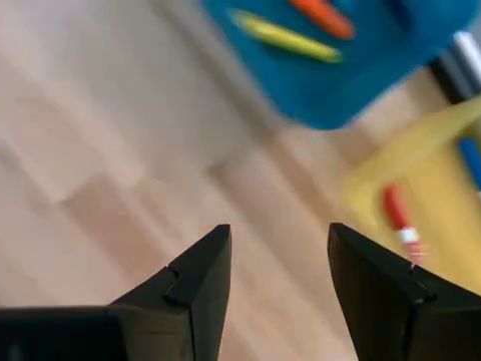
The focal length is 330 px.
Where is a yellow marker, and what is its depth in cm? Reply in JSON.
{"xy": [272, 34], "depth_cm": 22.1}
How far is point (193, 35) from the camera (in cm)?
22.3
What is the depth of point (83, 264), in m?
0.23
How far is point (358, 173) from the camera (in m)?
0.25
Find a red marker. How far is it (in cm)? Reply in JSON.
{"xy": [394, 209], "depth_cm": 25.1}
